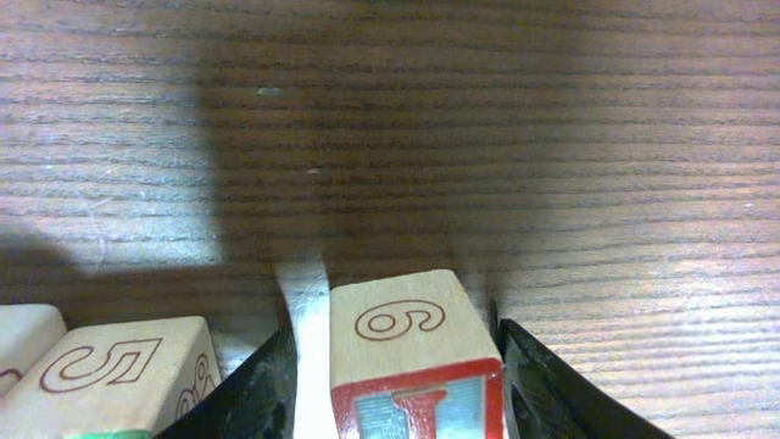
Which way is the end cube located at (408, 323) from the fingertips, left or right, and how far in inches? Leave out the unit. Use signs: + is left.
Answer: -0.2
Vertically, in the tool's frame, how far is it from the tool tip's line to the end cube in inches? Leave out the unit. Use signs: + is down.
Answer: -0.8
What's the range from the camera to the end cube in inches? Leave out the unit.
Answer: 3.1
